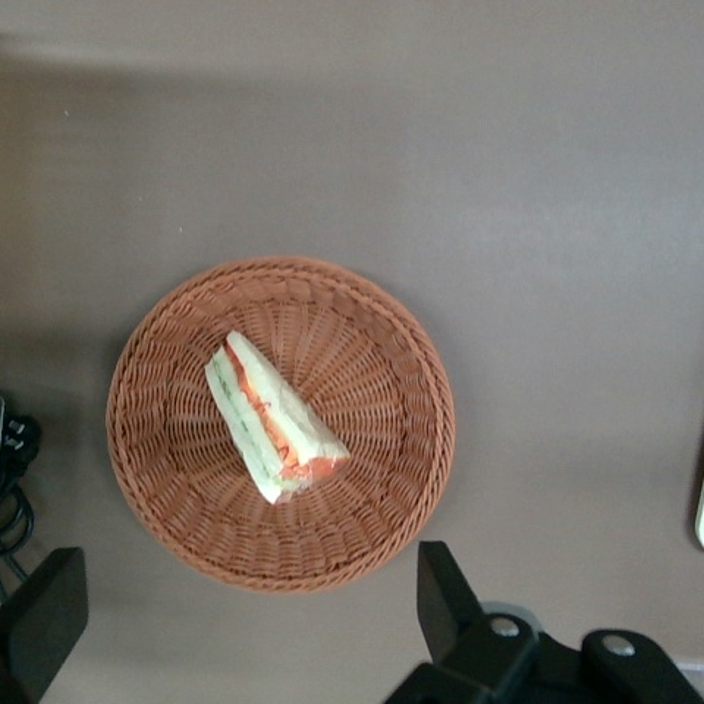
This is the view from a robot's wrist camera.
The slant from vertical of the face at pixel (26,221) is 90°.
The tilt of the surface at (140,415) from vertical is 31°.
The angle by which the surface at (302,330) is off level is 3°.
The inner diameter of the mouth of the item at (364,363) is 274 millimetres.
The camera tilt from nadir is 8°.
